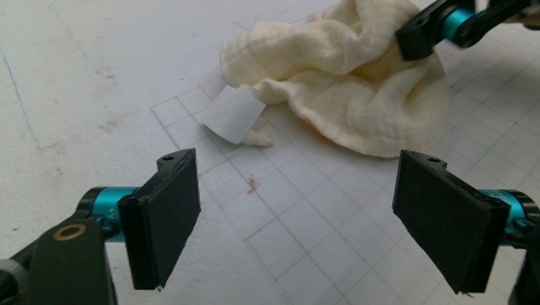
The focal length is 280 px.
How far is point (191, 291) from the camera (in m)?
0.124
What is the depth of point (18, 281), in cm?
5.7
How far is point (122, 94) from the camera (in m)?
0.204
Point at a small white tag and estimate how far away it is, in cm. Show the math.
Pixel: (231, 115)
Edge pixels: (217, 133), (250, 87)
Size in pixels = sqrt((250 - 217)**2 + (133 - 87)**2) = 57 px
Real size ~ 3.7 cm
Distance from the camera = focal length * real size / size in pixels = 280 * 3.7 / 57 = 18.2 cm
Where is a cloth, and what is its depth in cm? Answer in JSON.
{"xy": [344, 83], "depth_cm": 18.2}
